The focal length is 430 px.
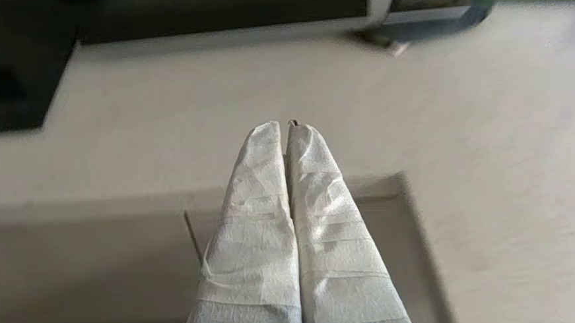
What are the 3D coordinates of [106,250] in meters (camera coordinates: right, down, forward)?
(-0.218, 0.108, 0.488)

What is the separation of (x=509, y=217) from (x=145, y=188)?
336 millimetres

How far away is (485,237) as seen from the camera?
1.245 feet

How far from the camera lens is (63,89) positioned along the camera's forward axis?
51.0 cm

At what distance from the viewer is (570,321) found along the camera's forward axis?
1.094ft

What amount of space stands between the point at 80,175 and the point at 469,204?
38.1 cm

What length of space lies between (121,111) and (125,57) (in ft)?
0.347

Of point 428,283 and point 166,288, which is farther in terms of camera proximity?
point 166,288

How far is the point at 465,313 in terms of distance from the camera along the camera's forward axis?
336 millimetres

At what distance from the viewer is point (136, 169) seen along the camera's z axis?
16.84 inches

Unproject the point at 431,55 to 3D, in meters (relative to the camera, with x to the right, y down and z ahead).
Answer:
(0.171, -0.128, 0.531)

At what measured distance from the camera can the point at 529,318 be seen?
33.4 cm

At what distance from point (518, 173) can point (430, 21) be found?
23.5 cm

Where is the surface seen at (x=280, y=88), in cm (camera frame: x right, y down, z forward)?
(-1.0, -8.5, 49.5)

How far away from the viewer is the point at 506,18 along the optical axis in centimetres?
57.1

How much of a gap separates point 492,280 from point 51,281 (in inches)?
20.38

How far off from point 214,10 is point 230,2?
0.89 inches

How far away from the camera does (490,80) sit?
500 millimetres

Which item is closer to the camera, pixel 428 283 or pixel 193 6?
pixel 428 283

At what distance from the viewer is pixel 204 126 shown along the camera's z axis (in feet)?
1.513

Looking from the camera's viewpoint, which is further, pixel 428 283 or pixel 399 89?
pixel 399 89
